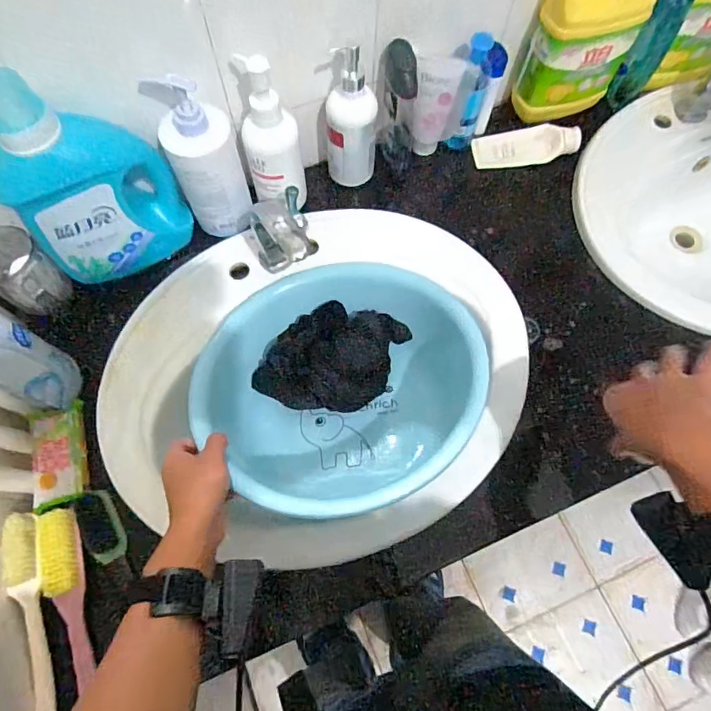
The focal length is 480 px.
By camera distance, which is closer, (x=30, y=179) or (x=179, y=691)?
(x=179, y=691)

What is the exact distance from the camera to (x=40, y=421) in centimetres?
56.0

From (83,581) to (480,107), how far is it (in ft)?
2.58

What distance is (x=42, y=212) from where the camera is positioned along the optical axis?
20.71 inches

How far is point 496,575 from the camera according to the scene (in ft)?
4.11

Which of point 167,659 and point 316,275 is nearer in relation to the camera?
point 167,659

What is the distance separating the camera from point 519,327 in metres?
0.65

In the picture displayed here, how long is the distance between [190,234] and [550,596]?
1221 mm

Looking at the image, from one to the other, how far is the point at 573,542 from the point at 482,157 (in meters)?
1.03

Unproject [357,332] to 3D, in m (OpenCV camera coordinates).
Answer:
(0.003, -0.032, 0.662)

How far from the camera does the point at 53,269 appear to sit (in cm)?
59.1

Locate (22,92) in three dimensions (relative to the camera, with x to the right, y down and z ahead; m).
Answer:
(-0.304, -0.240, 0.439)

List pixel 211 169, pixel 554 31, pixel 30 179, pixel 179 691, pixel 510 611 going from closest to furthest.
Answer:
pixel 179 691
pixel 30 179
pixel 211 169
pixel 554 31
pixel 510 611

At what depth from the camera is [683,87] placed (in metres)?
0.77

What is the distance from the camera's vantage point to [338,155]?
2.203 feet

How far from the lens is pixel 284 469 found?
23.61 inches

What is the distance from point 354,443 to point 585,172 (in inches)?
20.99

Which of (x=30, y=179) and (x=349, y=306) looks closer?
(x=30, y=179)

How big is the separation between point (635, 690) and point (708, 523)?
115.6 centimetres

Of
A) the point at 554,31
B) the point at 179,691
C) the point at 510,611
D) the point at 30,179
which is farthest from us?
the point at 510,611

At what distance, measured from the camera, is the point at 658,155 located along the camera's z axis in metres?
0.78

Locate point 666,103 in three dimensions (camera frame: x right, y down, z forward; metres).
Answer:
(0.495, -0.401, 0.767)

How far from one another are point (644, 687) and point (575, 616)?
0.698ft
